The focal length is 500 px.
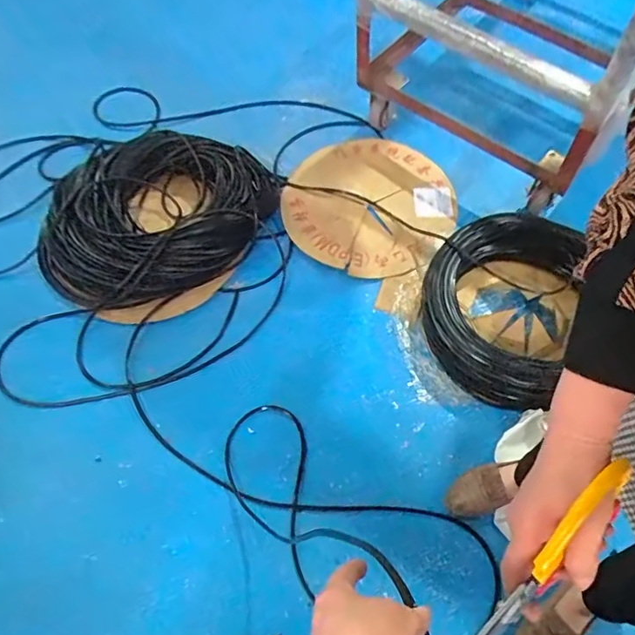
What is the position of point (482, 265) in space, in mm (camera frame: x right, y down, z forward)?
(416, -130, 1233)

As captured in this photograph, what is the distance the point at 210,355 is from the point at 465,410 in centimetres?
59.9

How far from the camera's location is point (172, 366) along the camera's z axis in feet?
3.825

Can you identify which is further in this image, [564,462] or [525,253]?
[525,253]

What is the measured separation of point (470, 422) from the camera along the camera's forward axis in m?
1.051

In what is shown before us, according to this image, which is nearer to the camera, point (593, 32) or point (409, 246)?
point (409, 246)

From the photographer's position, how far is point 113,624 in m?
0.924

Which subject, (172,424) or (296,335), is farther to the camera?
(296,335)

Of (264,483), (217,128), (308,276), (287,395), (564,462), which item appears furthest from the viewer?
(217,128)

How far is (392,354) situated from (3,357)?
88.4cm

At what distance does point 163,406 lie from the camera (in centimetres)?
110.7

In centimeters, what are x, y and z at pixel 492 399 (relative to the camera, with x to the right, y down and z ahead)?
(38.8, 18.1, 105.5)

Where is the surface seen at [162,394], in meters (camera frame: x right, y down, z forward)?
(-0.338, 0.173, 1.129)

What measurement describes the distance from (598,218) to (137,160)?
1.286 m

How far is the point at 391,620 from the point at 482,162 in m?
1.295

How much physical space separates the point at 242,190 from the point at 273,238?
0.452 feet

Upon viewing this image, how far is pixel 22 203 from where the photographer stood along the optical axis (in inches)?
54.40

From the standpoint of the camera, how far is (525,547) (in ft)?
1.046

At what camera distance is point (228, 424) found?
1.082 m

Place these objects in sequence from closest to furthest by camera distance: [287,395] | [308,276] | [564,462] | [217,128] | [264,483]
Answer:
[564,462]
[264,483]
[287,395]
[308,276]
[217,128]

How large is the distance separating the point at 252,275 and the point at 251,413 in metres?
0.361

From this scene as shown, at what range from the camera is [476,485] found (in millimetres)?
964

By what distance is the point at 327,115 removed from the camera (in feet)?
4.959
